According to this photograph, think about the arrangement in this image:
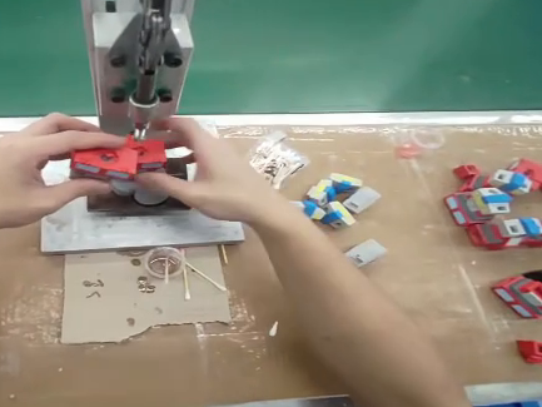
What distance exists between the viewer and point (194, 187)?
305mm

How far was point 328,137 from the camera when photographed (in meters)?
0.525

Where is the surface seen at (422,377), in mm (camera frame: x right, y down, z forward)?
(96, 156, 297)

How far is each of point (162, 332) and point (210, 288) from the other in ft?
0.233

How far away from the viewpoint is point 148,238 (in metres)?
0.371

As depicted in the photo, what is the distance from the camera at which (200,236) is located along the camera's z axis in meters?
0.390

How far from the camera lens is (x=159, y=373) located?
0.325 m

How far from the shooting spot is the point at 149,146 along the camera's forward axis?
0.322m

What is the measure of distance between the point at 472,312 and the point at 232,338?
251mm

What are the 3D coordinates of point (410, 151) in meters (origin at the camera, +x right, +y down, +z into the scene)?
(0.156, -0.082, 0.552)

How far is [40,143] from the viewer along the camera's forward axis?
233 mm

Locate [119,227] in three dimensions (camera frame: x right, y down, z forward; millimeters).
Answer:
(-148, 30, 363)

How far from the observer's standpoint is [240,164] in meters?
0.316

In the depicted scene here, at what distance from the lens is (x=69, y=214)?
0.349 metres
